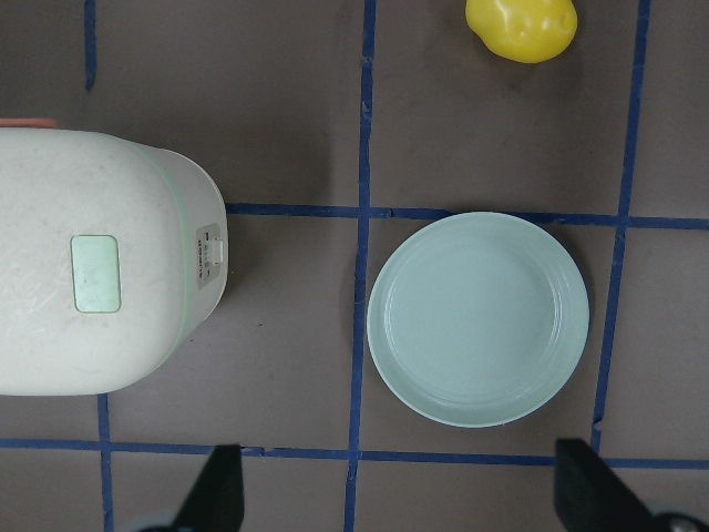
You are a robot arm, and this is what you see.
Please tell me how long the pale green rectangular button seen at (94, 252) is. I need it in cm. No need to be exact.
~4 cm.
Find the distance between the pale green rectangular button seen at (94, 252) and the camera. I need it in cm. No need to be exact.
~29 cm.
